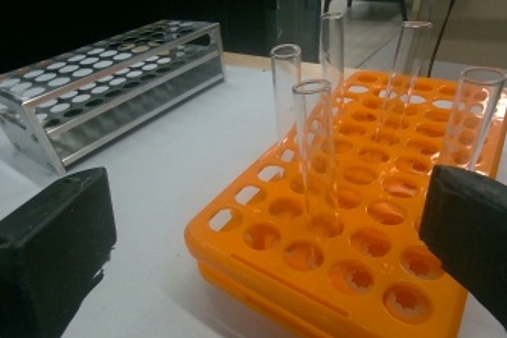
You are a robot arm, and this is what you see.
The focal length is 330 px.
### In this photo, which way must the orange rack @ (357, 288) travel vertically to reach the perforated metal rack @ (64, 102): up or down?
up

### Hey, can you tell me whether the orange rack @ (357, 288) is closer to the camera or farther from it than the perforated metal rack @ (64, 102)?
closer

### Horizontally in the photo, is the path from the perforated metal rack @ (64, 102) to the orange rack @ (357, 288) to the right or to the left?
right

